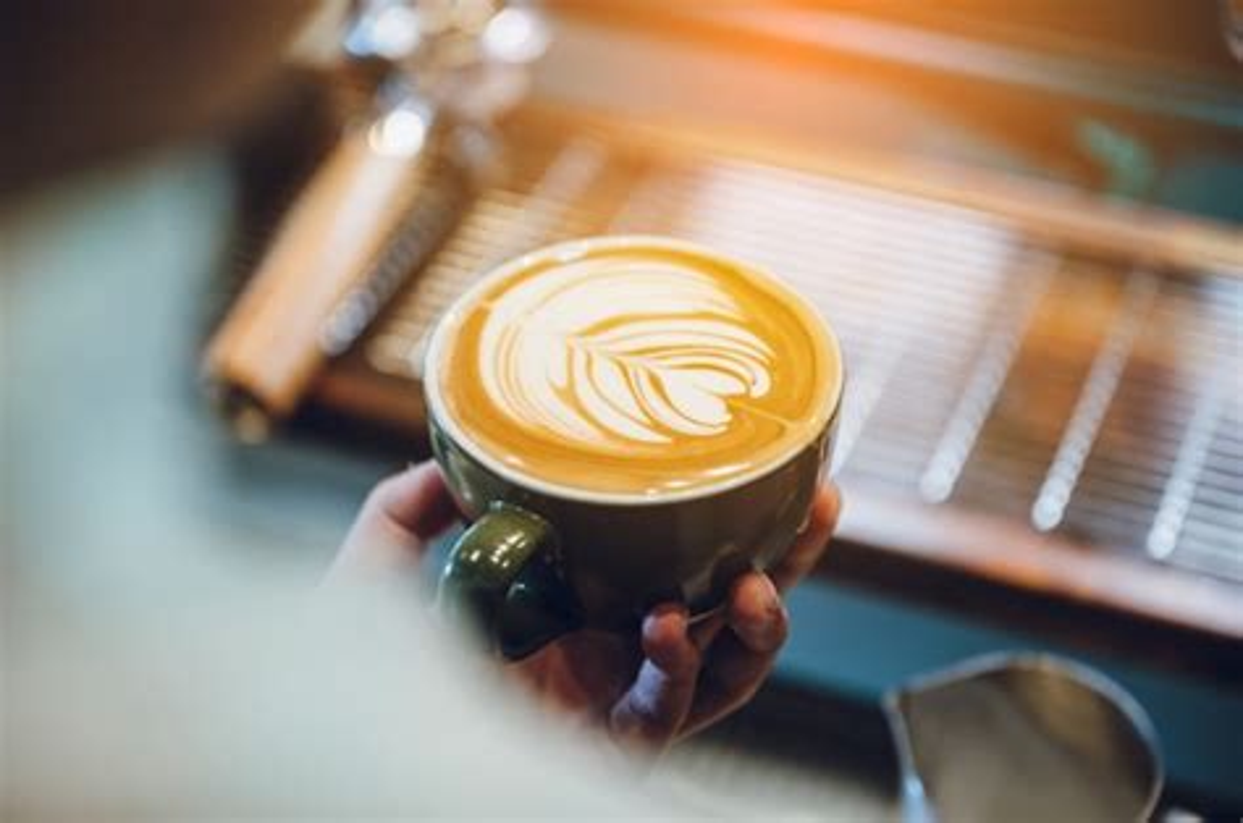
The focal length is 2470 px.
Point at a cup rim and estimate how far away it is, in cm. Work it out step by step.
Position in the image: (572, 255)
Edges: (420, 370), (840, 376)
Size in the image = sqrt((840 - 420)^2 + (376 - 370)^2) = 420 px
Actual size ≈ 10.3 cm
Depth = focal length * actual size / size in the image = 2470 * 10.3 / 420 = 60.6 cm
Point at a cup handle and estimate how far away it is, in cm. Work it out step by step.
Position in the image: (510, 583)
Edges: (478, 520), (538, 648)
Size in the image = sqrt((538 - 478)^2 + (648 - 520)^2) = 141 px
Actual size ≈ 3.3 cm
Depth = focal length * actual size / size in the image = 2470 * 3.3 / 141 = 57.8 cm
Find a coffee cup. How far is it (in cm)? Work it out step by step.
Position in the image: (622, 431)
Edges: (444, 588), (790, 289)
Size in the image = sqrt((790 - 444)^2 + (588 - 289)^2) = 457 px
Actual size ≈ 10.9 cm
Depth = focal length * actual size / size in the image = 2470 * 10.9 / 457 = 58.9 cm
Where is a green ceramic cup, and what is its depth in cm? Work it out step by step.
Position in the image: (604, 533)
Edges: (452, 549), (808, 512)
Size in the image = sqrt((808 - 452)^2 + (549 - 512)^2) = 358 px
Actual size ≈ 8.4 cm
Depth = focal length * actual size / size in the image = 2470 * 8.4 / 358 = 58.0 cm
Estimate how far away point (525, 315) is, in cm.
62.1
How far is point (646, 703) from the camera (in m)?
0.633
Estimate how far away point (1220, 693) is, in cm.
71.6
